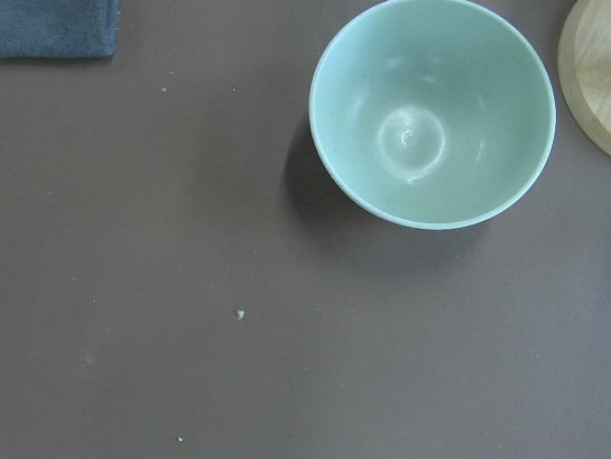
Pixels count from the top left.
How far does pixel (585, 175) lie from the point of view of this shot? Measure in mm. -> 341 mm
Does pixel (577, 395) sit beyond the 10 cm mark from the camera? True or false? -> true
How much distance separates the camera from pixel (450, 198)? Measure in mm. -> 313 mm
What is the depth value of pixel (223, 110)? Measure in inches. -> 13.4 in
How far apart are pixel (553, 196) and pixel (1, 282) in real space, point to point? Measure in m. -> 0.356 m
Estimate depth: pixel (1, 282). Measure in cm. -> 32.2 cm
